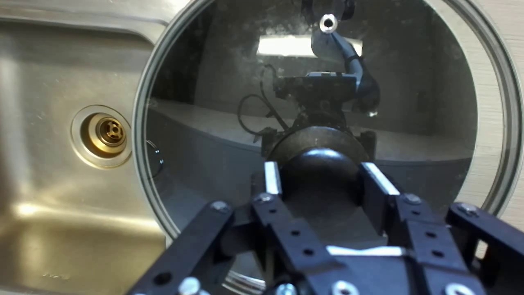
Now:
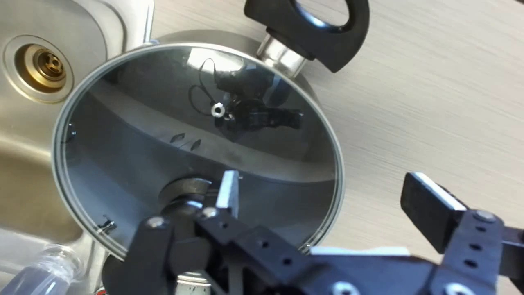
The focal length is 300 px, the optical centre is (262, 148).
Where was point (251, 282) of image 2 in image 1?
on the gripper
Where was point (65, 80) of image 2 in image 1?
[125, 141]
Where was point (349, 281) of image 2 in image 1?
on the gripper
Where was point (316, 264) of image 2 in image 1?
on the gripper
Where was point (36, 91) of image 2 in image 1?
[101, 159]
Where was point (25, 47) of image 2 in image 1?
[88, 119]
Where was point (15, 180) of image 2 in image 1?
[91, 250]
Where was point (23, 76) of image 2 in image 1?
[88, 147]
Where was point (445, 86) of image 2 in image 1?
out of view
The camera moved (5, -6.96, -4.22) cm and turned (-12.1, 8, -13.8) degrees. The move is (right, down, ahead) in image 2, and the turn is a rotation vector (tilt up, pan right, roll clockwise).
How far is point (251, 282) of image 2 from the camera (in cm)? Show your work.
Same point in image 1: it moves with the camera, so can't triangulate
Estimated depth ≈ 9.8 cm
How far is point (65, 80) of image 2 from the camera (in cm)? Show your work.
Same point in image 1: (125, 141)
Lens distortion: small
Without the rotation = (125, 141) rotated by (12.1, -8, 13.8) degrees = (78, 31)
Disparity in y = 31 - 80 = -49 px
Pixels from centre = 31 - 148 = -117 px
Depth = (focal length × move down - pixels from centre × move ahead) / disparity = (300 × (-6.96) - (-117) × (-4.22)) / (-49) = (-2088 - 493.74) / (-49) = -2581.74 / (-49) = 52.7 cm
